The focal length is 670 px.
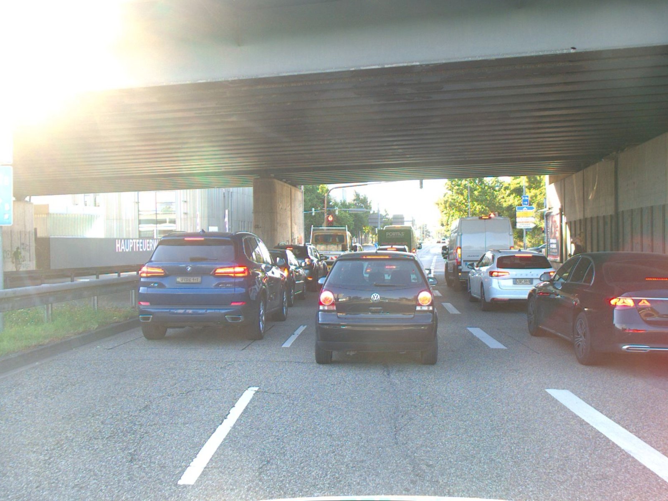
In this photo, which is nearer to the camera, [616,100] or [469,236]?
[616,100]

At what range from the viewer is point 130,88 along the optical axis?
15.6m

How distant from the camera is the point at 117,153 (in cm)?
2632

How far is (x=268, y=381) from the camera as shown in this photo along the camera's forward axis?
25.3ft

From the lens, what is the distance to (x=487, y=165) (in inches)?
1302

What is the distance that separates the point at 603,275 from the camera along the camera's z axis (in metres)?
8.93

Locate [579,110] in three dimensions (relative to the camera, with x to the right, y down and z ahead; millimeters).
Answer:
(6970, -3781, 18878)

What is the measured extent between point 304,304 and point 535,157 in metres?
17.6

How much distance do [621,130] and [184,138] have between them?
1483 cm

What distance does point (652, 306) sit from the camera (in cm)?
799

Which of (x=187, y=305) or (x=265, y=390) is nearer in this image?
(x=265, y=390)

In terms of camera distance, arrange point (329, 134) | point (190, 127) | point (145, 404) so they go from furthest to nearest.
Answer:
point (329, 134), point (190, 127), point (145, 404)

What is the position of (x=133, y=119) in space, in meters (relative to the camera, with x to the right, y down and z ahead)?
(-5.68, -3.55, 19.31)

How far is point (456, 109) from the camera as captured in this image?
1856 centimetres

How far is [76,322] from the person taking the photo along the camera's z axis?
11.7m

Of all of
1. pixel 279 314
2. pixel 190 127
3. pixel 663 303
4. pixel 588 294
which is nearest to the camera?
pixel 663 303

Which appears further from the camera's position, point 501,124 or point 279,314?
point 501,124

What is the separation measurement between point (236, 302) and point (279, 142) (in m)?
14.6

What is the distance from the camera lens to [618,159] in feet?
81.7

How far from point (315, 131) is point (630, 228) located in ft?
38.3

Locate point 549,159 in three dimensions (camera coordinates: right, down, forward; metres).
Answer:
(10.18, -4.10, 31.48)

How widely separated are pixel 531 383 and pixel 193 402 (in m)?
3.71

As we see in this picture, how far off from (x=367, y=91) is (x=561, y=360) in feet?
29.1
